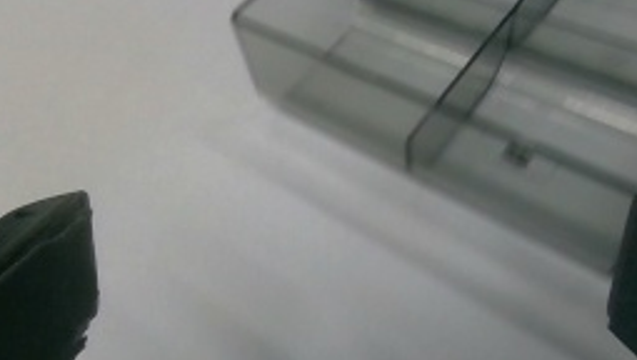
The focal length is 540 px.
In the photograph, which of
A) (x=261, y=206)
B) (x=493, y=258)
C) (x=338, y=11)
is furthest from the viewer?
(x=338, y=11)

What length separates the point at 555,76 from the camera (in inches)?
7.24

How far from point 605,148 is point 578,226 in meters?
0.042

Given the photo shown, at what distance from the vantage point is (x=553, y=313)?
0.144 metres

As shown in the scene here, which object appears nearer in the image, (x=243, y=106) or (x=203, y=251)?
(x=203, y=251)

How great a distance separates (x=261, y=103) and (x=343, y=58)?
0.116 feet

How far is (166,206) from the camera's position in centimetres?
18.1

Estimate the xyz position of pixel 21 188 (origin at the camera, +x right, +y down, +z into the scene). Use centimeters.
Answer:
(-11.0, 0.3, 19.5)

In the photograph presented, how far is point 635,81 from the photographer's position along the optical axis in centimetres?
17.8

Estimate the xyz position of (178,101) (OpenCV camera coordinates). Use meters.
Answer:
(-0.054, -0.030, 0.208)

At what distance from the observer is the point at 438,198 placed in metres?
0.167

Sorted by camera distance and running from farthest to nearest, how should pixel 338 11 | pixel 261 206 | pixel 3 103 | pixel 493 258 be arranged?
pixel 3 103 → pixel 338 11 → pixel 261 206 → pixel 493 258

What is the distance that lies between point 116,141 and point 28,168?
0.115 ft

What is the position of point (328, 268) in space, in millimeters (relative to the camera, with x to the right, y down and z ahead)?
(3, 26, 160)

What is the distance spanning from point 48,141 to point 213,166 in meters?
0.072

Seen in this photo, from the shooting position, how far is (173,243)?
0.566 ft

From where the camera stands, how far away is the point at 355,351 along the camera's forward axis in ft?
0.478

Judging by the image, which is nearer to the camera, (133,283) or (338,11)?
(133,283)

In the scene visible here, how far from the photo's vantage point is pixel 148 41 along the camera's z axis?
231 millimetres

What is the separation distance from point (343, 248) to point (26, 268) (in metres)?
0.108

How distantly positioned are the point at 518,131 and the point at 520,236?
0.038 metres

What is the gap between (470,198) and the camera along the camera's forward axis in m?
0.158
